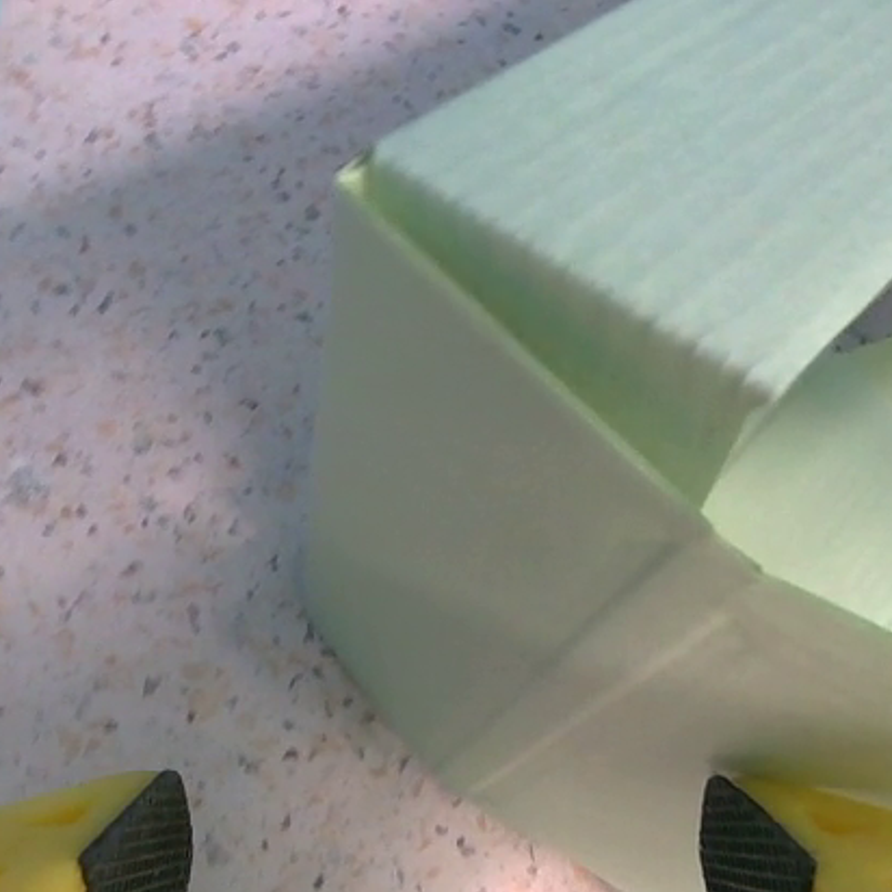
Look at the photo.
1. Please estimate the fingertips' distance from the pale green paper box at (644, 542).
a) 4.3cm b) 2.6cm
a)
